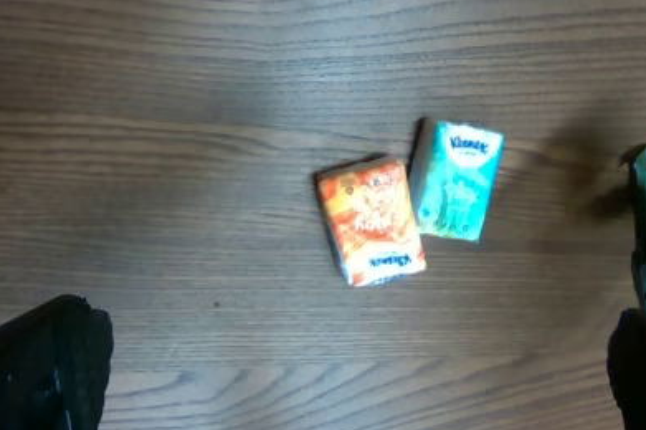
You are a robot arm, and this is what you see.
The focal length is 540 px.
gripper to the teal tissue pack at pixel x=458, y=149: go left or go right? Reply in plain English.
It's right for the teal tissue pack at pixel x=458, y=149.

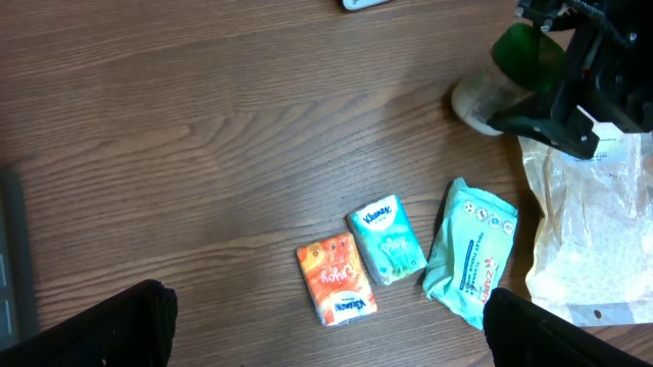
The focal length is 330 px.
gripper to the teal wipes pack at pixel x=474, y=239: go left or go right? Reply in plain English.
It's right for the teal wipes pack at pixel x=474, y=239.

